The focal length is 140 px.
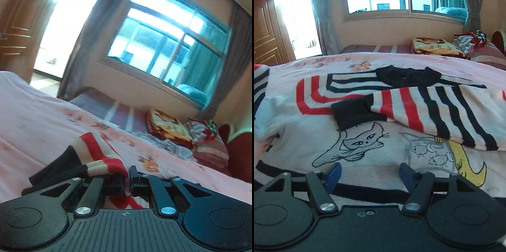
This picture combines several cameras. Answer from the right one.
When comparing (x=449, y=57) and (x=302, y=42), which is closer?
(x=449, y=57)

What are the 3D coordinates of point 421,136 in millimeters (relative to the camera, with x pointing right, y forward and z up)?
(57, 194, -14)

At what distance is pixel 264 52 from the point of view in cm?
138.0

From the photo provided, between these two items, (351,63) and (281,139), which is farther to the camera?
(351,63)

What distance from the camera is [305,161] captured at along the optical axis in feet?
0.559

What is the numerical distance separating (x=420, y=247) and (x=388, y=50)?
1.644 metres

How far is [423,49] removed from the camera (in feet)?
3.568

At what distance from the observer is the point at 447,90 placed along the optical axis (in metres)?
0.263

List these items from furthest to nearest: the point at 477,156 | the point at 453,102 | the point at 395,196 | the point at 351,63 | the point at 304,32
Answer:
the point at 304,32, the point at 351,63, the point at 453,102, the point at 477,156, the point at 395,196

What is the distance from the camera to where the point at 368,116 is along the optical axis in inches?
8.55

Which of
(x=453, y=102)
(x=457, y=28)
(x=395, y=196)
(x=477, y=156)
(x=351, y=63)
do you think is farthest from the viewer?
(x=457, y=28)

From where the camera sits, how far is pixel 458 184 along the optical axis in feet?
0.251

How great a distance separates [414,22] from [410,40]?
0.866ft

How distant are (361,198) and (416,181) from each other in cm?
7.5

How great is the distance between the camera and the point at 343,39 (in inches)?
64.89

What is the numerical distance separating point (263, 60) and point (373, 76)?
84.93 inches

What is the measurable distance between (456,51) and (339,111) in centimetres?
129.2

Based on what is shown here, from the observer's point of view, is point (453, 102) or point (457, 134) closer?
point (457, 134)

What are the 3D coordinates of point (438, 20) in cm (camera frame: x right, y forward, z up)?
(73.9, 132.4, 131.2)

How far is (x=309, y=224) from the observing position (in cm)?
4.1

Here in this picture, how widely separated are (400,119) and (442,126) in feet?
0.208

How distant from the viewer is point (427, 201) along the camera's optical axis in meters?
0.061

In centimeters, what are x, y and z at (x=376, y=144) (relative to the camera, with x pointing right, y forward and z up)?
(-0.4, 18.5, -2.3)
